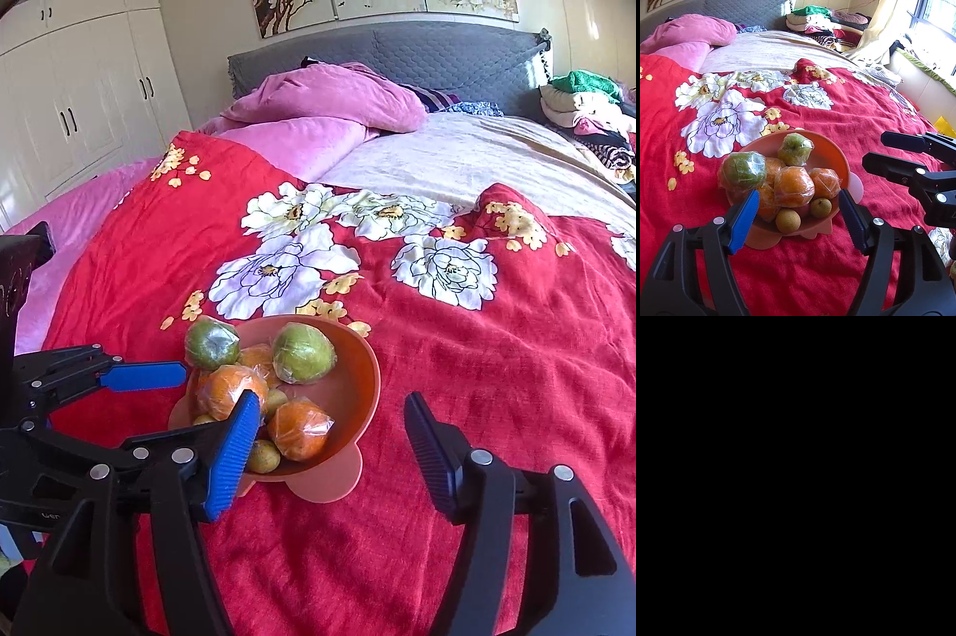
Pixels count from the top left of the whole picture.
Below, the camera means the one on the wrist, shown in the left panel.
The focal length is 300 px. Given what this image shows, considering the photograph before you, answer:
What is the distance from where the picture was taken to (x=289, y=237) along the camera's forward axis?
0.378 meters

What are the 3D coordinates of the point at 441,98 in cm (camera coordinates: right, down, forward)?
(60.2, -111.0, 111.5)

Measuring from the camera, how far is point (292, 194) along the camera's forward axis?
45.2cm

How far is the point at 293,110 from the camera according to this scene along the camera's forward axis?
0.640 m

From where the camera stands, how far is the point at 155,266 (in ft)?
1.196

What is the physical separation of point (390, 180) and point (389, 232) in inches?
8.86

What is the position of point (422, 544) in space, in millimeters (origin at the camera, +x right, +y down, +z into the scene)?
(55, 123, 121)

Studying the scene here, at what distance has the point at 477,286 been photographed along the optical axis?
0.805 ft

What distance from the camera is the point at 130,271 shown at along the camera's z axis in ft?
1.147

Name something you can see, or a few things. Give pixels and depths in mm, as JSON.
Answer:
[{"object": "red floral blanket", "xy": [530, 391], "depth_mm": 156}, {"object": "orange plastic bowl", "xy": [360, 386], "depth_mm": 193}]

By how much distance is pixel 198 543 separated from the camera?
4.6 centimetres

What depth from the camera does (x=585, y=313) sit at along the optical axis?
0.638 ft

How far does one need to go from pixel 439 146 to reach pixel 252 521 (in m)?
0.851

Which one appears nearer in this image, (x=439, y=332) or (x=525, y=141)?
(x=439, y=332)

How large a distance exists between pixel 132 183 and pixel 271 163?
9.20 inches

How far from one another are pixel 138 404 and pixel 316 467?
178 mm

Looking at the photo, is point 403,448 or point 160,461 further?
point 403,448
